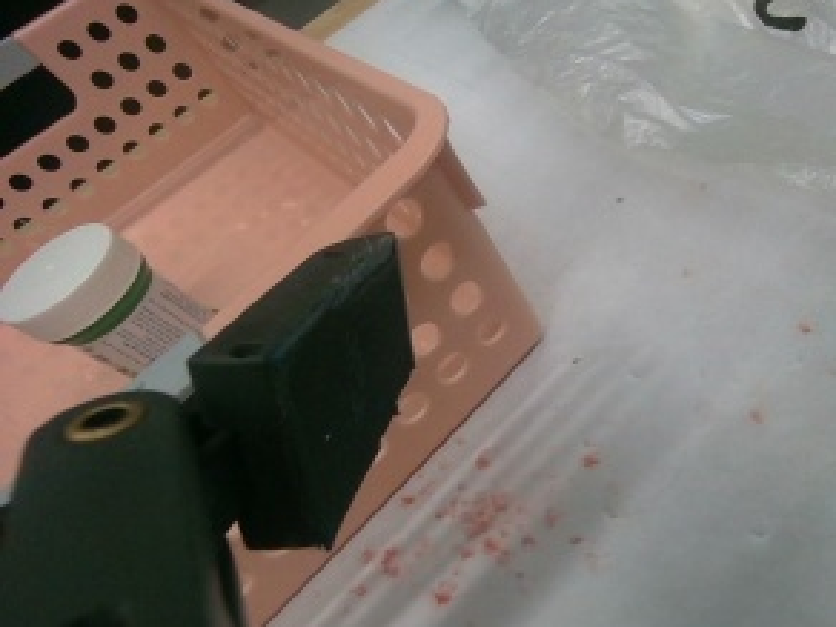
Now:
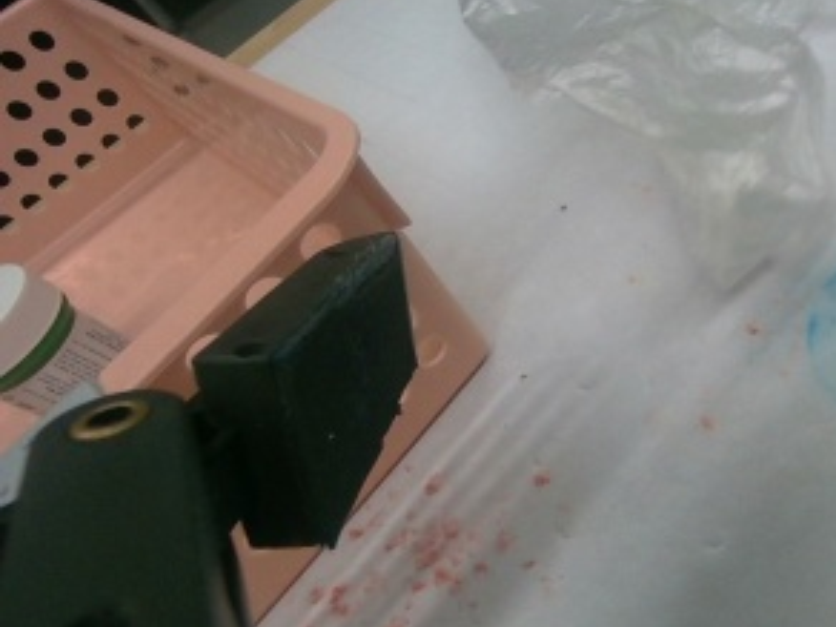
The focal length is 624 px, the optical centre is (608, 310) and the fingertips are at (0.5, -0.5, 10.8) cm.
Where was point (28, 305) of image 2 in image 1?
[113, 262]
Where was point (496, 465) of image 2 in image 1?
[547, 444]
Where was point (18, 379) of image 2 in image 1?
[98, 333]
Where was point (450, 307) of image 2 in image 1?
[508, 290]
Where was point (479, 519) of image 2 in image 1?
[528, 495]
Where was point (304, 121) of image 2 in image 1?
[391, 99]
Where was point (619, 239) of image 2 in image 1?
[675, 232]
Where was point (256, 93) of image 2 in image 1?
[338, 69]
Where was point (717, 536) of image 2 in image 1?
[762, 526]
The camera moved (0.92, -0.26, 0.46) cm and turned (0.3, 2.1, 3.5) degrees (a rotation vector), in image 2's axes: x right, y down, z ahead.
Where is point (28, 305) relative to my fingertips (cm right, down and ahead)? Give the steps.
Match in image 1: (113, 262)
Lens distortion: small
Without the rotation = (113, 262) rotated by (-0.3, -2.1, -3.5) degrees = (73, 296)
Shift in x = 73 − 28 = 45 px
Pixels from centre = 73 − 608 = -535 px
Depth = (focal length × move right − pixels from centre × move ahead) / shift = (624 × 0.92 − (-535) × 0.46) / 45 = (574.08 − (-246.1)) / 45 = 820.18 / 45 = 18.2 cm
Right of the camera ≈ -17.1 cm
Down from the camera ≈ -0.2 cm
Offset = (right, down, depth) − fingertips = (-17.1, -0.2, 18.2) − (0.5, -0.5, 10.8) = (-17.6, 0.3, 7.4) cm
If I closed now, would that point be between the fingertips? no
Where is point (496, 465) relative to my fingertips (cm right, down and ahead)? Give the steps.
Match in image 1: (547, 444)
Lens distortion: small
Without the rotation = (547, 444) rotated by (-0.3, -2.1, -3.5) degrees = (532, 452)
Shift in x = 532 − 496 = 36 px
Pixels from centre = 532 − 608 = -76 px
Depth = (focal length × move right − pixels from centre × move ahead) / shift = (624 × 0.92 − (-76) × 0.46) / 36 = (574.08 − (-34.96)) / 36 = 609.04 / 36 = 16.9 cm
Right of the camera = (x − centre x) × depth / focal length = (496 − 608) × 16.9 / 624 = -3.0 cm
Down from the camera = (y − centre y) × depth / focal length = (465 − 310) × 16.9 / 624 = 4.2 cm
Offset = (right, down, depth) − fingertips = (-3.0, 4.2, 16.9) − (0.5, -0.5, 10.8) = (-3.5, 4.7, 6.1) cm
If I closed now, would that point be between the fingertips? no
